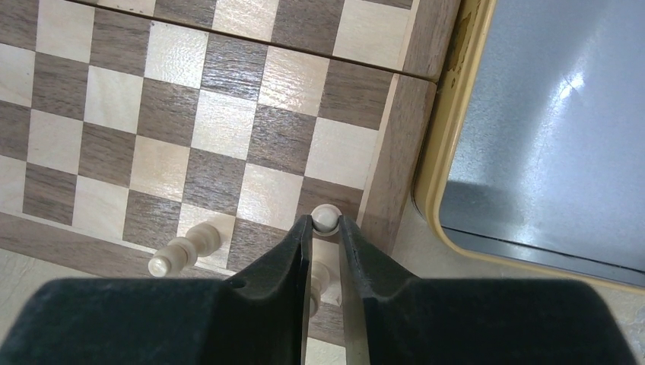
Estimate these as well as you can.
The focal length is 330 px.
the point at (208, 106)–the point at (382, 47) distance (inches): 4
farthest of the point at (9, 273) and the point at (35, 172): point at (9, 273)
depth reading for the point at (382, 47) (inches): 6
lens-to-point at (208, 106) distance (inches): 7
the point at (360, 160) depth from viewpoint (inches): 6
